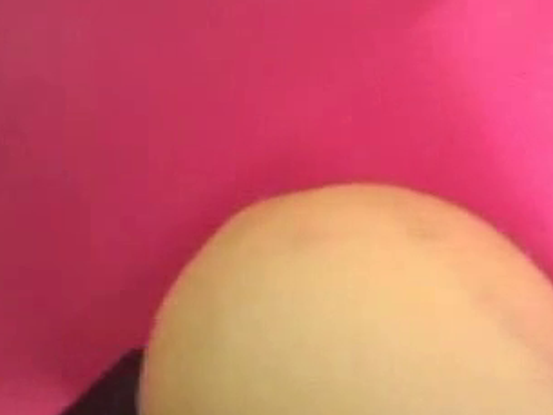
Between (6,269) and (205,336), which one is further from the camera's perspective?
(6,269)

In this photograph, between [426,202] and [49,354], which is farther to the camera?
[49,354]

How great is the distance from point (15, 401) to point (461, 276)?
0.236 feet

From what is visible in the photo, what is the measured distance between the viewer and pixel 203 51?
12.3cm

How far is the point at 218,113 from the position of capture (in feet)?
0.406

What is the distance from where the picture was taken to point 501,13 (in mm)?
116

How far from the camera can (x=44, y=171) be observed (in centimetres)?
12.8

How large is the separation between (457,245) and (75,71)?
6.0cm

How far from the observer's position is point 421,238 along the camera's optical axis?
9.4cm

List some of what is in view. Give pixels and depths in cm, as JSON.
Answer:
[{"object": "lemon", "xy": [381, 385], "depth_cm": 8.4}]

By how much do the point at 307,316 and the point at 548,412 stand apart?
2.5 cm

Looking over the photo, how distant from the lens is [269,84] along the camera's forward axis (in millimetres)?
122

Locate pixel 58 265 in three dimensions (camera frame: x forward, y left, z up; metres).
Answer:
(0.130, 0.030, -0.008)

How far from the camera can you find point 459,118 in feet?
0.391

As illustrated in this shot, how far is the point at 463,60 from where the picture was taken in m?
0.118

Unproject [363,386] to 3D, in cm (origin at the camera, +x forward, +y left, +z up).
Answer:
(8.4, -0.8, -1.7)
